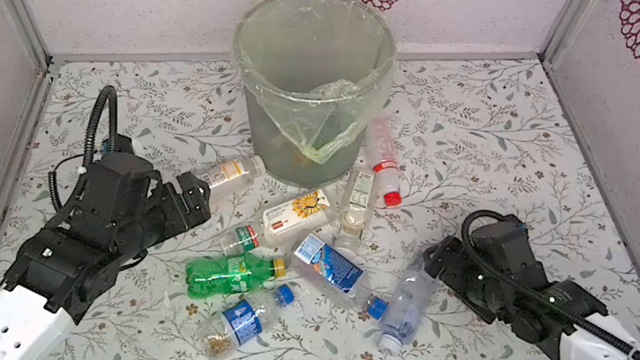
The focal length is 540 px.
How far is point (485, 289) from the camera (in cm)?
70.8
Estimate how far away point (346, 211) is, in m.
0.94
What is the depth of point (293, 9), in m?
0.96
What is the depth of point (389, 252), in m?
0.93
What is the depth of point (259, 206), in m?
0.99
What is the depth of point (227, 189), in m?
0.99
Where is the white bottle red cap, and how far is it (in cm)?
(381, 142), 102.0 cm
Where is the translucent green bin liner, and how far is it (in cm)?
(332, 53), 97.0 cm
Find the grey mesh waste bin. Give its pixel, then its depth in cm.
(314, 78), 80.9 cm
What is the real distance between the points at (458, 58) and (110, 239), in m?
0.96
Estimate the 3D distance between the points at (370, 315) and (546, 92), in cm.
66.7
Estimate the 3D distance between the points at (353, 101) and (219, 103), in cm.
43.1
